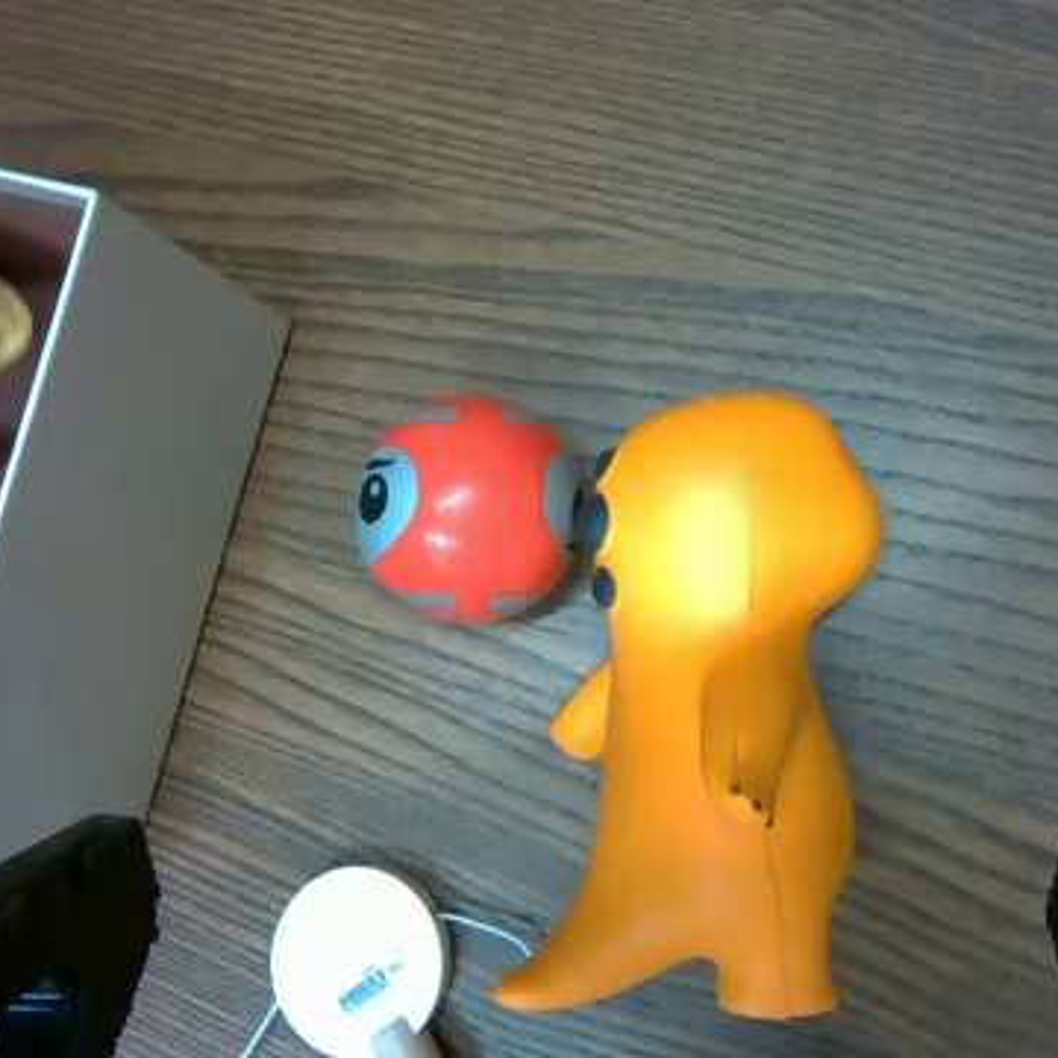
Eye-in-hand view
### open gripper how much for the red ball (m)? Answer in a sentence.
To grasp the red ball, the gripper must open about 0.053 meters.

